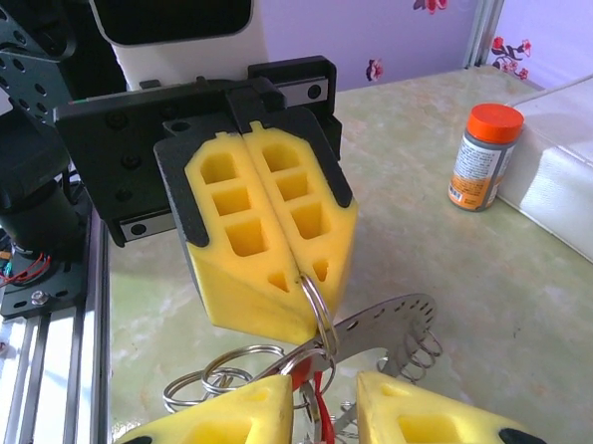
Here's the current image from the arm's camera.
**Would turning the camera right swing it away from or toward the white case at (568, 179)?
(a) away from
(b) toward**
(b)

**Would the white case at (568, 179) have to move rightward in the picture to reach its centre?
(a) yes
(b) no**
(b)

